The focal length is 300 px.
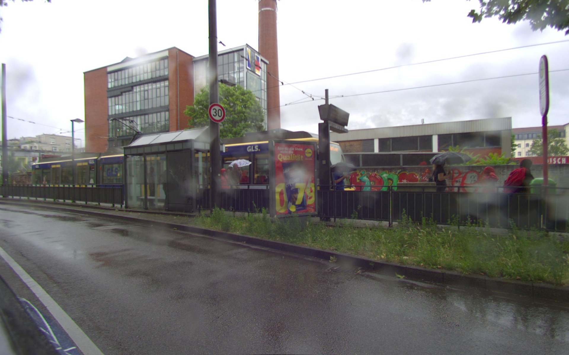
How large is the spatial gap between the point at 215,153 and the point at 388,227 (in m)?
8.78

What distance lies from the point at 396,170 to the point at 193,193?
11.2 m

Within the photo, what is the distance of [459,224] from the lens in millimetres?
5831

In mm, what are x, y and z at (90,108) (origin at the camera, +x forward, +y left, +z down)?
(45579, 29288, -10193)

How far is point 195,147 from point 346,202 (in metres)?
5.86

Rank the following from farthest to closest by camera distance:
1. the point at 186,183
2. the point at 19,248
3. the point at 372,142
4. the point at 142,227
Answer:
1. the point at 372,142
2. the point at 186,183
3. the point at 142,227
4. the point at 19,248

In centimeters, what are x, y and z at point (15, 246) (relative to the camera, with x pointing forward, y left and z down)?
(689, 617, 160)

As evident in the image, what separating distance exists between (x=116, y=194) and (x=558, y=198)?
48.3 feet

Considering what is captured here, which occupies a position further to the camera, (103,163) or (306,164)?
(103,163)

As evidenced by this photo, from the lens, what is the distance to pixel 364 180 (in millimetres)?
16917

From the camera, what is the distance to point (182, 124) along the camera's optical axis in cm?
3889

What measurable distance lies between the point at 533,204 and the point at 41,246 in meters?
10.6

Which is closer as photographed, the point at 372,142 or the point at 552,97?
the point at 552,97

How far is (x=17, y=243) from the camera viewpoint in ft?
23.6

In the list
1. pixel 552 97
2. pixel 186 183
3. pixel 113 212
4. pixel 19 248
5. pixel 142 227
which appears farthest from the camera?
pixel 113 212

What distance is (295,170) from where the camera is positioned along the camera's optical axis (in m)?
7.37

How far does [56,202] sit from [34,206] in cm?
178

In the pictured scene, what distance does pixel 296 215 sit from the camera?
6.70 meters

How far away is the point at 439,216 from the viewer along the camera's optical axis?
676cm

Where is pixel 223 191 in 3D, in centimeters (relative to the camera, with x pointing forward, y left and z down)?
(973, 188, 47)

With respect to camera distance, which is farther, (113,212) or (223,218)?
(113,212)

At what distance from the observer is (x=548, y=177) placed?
5.93 metres

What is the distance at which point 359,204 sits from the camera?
24.7 ft
